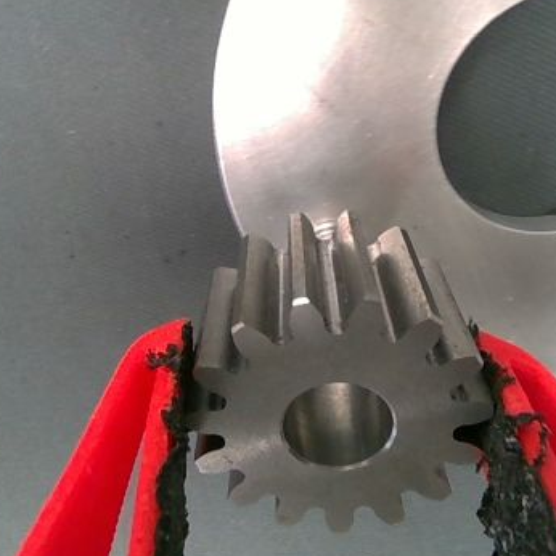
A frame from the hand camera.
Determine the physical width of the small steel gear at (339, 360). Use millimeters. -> 36 millimeters
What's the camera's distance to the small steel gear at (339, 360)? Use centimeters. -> 8.0 centimeters
